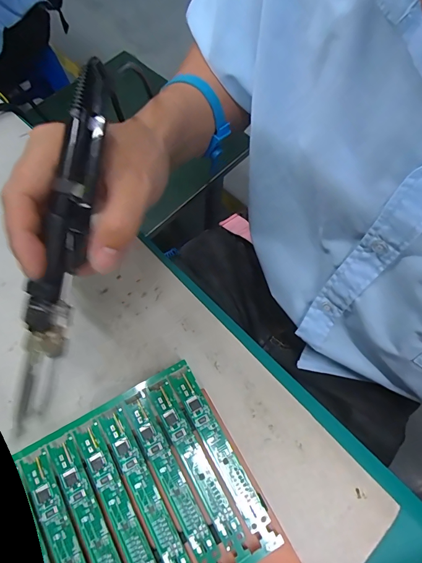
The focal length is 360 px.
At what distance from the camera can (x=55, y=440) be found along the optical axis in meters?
0.225

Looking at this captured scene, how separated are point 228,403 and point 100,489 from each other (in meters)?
0.094

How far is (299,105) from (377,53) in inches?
3.15

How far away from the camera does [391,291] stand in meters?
0.297

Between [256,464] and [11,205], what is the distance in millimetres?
212

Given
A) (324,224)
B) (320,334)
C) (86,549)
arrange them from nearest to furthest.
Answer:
(86,549) → (324,224) → (320,334)

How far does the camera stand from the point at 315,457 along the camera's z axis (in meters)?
0.237

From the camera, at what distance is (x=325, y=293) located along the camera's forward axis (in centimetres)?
35.2

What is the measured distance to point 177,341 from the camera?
10.58 inches

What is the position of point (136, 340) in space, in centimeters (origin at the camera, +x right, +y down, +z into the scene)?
(-5.5, 4.4, 26.8)

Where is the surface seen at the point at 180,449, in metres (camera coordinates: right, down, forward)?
(-0.019, 0.106, 0.228)

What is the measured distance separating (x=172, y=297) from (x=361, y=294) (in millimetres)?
167

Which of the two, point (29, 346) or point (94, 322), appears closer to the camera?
point (29, 346)

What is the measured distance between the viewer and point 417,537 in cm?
22.5

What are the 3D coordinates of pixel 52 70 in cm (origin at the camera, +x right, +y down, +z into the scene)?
(-43.4, -58.0, 99.4)

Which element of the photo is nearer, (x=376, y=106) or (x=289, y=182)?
(x=376, y=106)

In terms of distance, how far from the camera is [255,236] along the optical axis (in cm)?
40.9

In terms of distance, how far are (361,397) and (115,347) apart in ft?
1.055

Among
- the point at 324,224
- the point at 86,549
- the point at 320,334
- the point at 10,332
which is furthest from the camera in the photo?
the point at 320,334

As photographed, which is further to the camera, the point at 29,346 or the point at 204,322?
the point at 204,322

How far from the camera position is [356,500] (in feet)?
0.744

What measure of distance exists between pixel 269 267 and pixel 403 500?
0.243 m

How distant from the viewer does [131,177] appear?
217 mm
